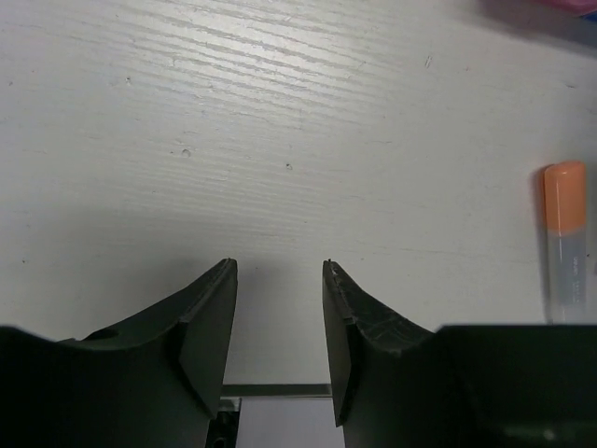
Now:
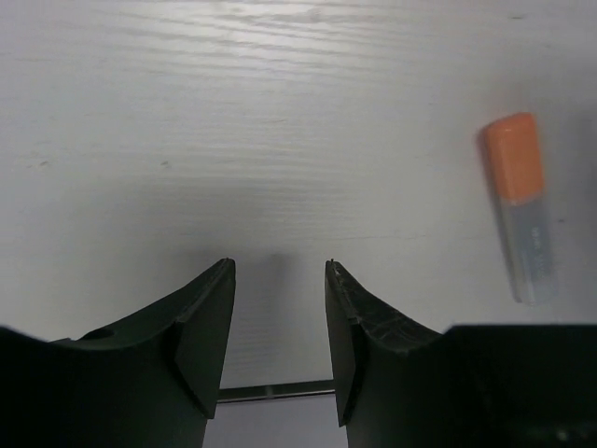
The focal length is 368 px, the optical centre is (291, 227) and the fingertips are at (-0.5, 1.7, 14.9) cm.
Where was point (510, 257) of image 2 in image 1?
[549, 281]
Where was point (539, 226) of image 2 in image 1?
[578, 256]
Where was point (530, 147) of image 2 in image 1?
[579, 189]
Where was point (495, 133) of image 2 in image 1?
[552, 173]
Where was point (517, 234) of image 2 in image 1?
[559, 261]
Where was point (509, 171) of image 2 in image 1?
[561, 206]
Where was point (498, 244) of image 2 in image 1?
[538, 269]
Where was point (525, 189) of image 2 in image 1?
[569, 224]
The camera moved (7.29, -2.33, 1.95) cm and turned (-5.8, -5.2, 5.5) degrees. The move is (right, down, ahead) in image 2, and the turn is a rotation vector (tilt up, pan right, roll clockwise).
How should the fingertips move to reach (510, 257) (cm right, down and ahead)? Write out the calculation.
Match in image 1: (549, 281)
Lens distortion: small
Without the rotation = (549, 281) rotated by (5.8, 5.2, -5.5) degrees = (603, 218)
Shift in x = 603 - 510 = 93 px
Pixels from centre = 603 - 291 = 312 px
Depth = (focal length × move right - pixels from centre × move ahead) / shift = (368 × 7.29 - 312 × 1.95) / 93 = (2682.72 - 608.4) / 93 = 2074.32 / 93 = 22.3 cm
Right of the camera ≈ 13.5 cm
Down from the camera ≈ 1.8 cm
Offset = (right, down, depth) - fingertips = (13.5, 1.8, 22.3) - (-0.5, 1.7, 14.9) = (14.0, 0.1, 7.4) cm
Between the fingers? no
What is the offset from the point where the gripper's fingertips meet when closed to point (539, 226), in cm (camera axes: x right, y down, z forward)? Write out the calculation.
Match in image 1: (578, 256)
Lens distortion: small
Without the rotation = (578, 256) rotated by (5.8, 5.2, -5.5) degrees = (636, 188)
Shift in x = 636 - 539 = 97 px
Pixels from centre = 636 - 291 = 345 px
Depth = (focal length × move right - pixels from centre × move ahead) / shift = (368 × 7.29 - 345 × 1.95) / 97 = (2682.72 - 672.75) / 97 = 2009.97 / 97 = 20.7 cm
Right of the camera ≈ 14.2 cm
Down from the camera ≈ -0.1 cm
Offset = (right, down, depth) - fingertips = (14.2, -0.1, 20.7) - (-0.5, 1.7, 14.9) = (14.7, -1.8, 5.8) cm
Between the fingers? no
